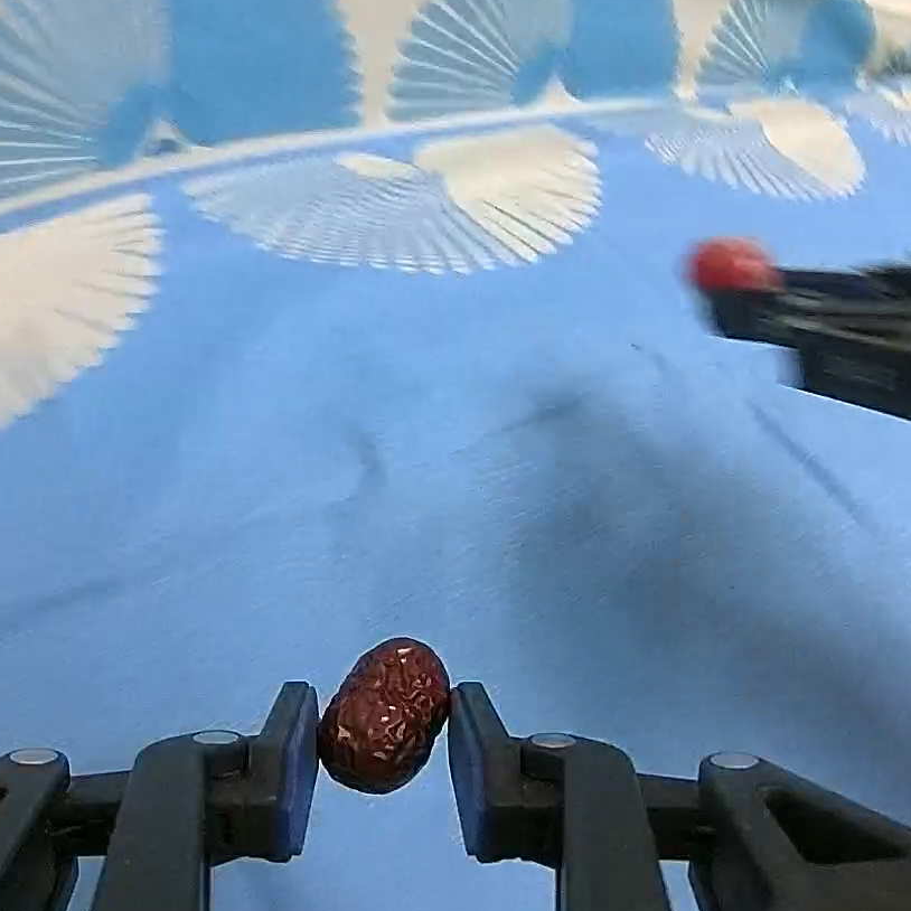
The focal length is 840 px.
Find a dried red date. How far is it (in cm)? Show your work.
Position in the image: (385, 713)
Endpoints: (337, 691), (435, 740)
Size in the image = sqrt((435 - 337)^2 + (740 - 691)^2) = 110 px
Real size ≈ 1.8 cm
Depth = focal length * real size / size in the image = 840 * 1.8 / 110 = 13.7 cm
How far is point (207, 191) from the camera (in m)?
0.468
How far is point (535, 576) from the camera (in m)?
0.319
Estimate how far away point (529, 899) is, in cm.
23.9
